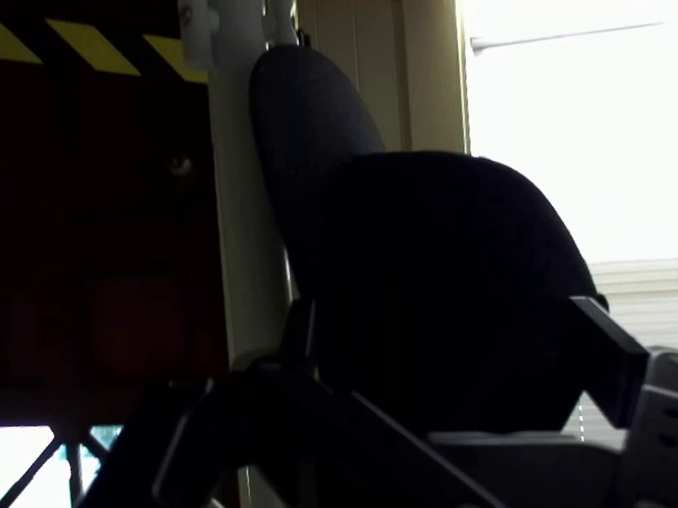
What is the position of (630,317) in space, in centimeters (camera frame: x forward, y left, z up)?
(99.6, -56.3, -12.4)

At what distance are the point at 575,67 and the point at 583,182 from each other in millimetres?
227

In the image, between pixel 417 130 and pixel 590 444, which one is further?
pixel 417 130

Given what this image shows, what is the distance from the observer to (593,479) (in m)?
0.085

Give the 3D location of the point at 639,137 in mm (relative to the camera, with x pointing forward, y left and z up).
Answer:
(988, -575, 223)

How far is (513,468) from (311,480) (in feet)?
0.124

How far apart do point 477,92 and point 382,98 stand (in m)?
0.191

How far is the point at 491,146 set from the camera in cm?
103.4

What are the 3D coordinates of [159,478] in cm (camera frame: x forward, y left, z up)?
(8.4, 2.9, -3.6)

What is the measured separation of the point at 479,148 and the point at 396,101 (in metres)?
0.191

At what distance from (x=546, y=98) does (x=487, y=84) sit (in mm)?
117

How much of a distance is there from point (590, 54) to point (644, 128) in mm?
177

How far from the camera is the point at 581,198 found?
100.6 centimetres

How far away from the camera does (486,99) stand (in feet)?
3.404

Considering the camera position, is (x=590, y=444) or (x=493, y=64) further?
(x=493, y=64)

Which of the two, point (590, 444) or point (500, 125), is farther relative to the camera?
point (500, 125)

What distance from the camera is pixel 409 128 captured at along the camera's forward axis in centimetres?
103.3

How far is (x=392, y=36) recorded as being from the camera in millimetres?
1044

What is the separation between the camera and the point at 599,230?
1.001 meters

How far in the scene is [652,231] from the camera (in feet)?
3.230

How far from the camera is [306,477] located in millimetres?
100
